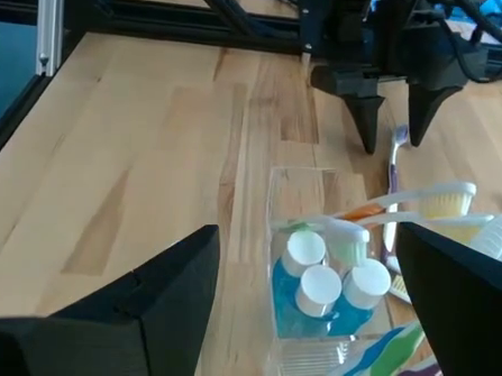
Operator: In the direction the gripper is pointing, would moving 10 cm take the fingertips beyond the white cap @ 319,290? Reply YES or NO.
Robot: YES.
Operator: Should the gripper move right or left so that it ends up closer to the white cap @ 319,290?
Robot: Right.
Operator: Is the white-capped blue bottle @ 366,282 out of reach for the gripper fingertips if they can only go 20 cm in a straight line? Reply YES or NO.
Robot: NO.
